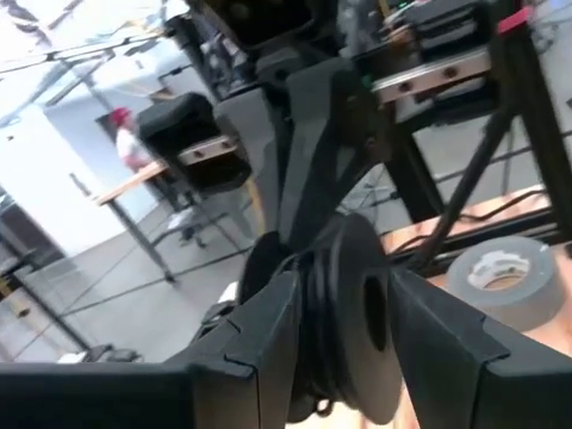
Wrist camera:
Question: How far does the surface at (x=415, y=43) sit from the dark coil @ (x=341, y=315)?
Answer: 0.12 m

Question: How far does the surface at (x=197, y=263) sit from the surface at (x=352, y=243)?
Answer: 3.79 m

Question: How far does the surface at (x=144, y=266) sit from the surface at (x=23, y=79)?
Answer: 2.59 m

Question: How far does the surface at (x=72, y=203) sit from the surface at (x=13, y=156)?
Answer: 0.81 m

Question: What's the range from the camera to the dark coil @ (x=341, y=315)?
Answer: 0.11 m

